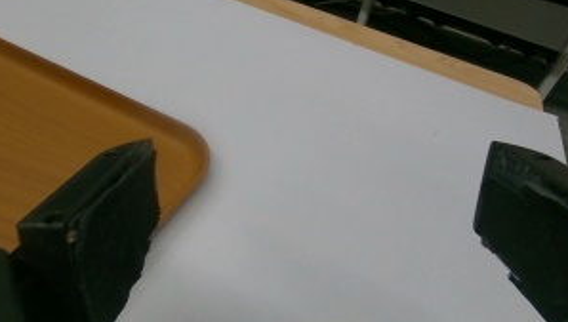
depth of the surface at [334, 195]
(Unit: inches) 10.4
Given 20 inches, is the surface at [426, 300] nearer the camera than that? yep
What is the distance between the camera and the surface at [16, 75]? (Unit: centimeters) 28.7
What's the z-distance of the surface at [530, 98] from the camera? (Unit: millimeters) 449
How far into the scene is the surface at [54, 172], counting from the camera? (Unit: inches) 9.2
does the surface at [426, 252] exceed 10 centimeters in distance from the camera yep
